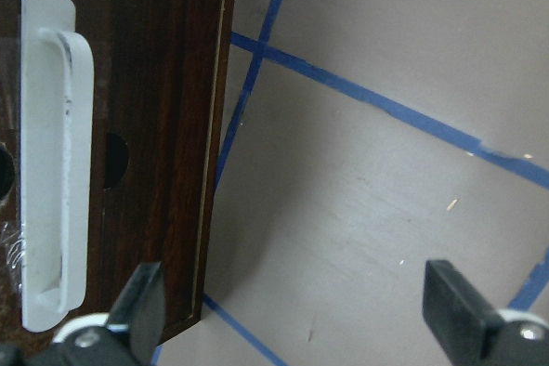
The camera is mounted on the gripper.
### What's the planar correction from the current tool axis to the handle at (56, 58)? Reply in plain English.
Just 0.121 metres to the left and 0.078 metres up.

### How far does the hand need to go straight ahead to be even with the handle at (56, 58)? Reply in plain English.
That'd be 0.085 metres.

